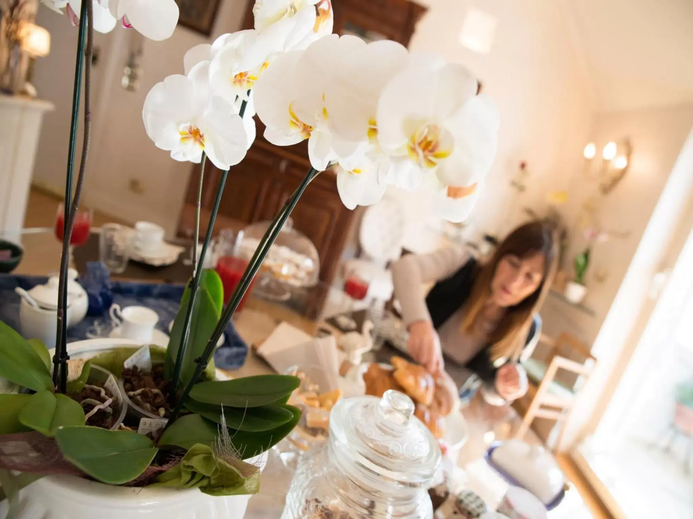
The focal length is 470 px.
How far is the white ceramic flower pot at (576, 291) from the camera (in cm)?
302.9
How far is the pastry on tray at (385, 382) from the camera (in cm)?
96.5
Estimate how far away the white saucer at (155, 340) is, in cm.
87.2
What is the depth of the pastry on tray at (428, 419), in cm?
92.1
